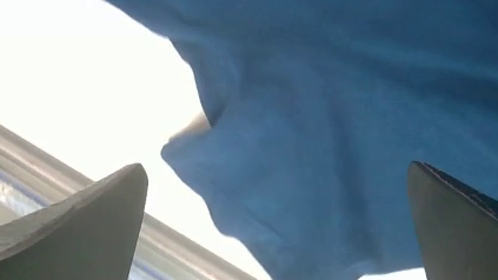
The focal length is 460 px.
need to line the fingers up with the blue cloth at 393,15, which way, left or right? right
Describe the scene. A rumpled blue cloth covers much of the view, lying over a bright white surface. Two dark gripper fingers reach in from the lower left and right edges. Beige and grey bands run diagonally across the lower left corner.
how much further does the gripper need to advance to be level with the blue cloth at 393,15
I need it in cm. Number only. 6.8
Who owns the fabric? The photo can't tell me that.
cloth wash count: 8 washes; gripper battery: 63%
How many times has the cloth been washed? 8 times
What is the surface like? It is a bright, plain white surface with a beige and grey banded edge at the lower left.
